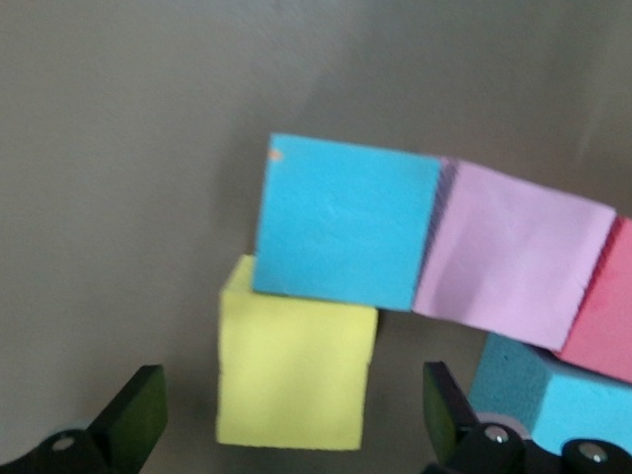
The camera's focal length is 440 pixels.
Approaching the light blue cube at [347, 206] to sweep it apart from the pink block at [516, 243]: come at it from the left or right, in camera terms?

right

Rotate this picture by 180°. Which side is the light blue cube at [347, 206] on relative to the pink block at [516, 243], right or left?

right

